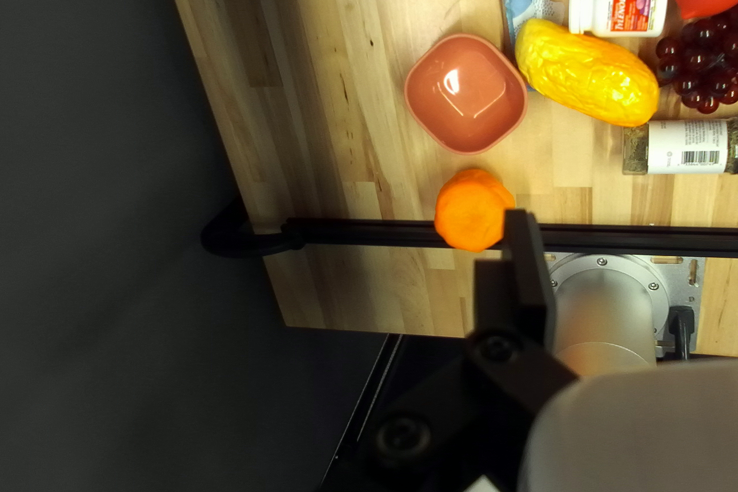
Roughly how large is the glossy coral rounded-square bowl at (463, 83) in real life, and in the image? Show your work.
Actual span ≈ 9.5 cm
Edge pixels: (425, 53), (506, 134)
Span in the image = √((506 - 425)² + (134 - 53)²) = 115 px
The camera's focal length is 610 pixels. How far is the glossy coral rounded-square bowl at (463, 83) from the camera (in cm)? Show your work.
Distance from the camera = focal length × actual span / span in the image = 610 × 9.5 / 115 = 50.4 cm
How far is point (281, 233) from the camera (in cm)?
63.8
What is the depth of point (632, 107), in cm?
45.5
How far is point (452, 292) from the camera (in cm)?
66.1
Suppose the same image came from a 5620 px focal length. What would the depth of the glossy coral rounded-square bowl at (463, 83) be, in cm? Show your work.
Distance from the camera = focal length × actual span / span in the image = 5620 × 9.5 / 115 = 464.3 cm
